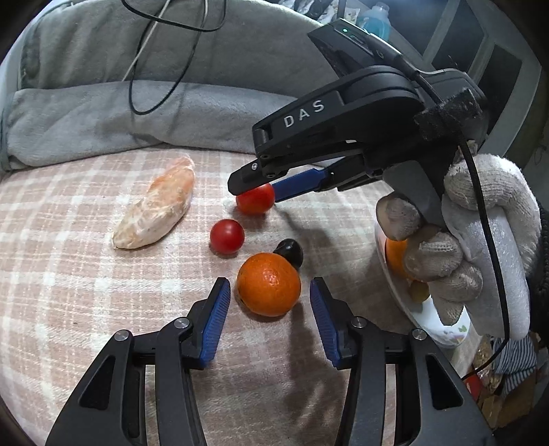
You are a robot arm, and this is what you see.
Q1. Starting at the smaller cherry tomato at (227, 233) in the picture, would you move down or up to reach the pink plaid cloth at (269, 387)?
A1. down

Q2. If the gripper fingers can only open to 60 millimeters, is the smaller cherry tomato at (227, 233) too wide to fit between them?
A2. no

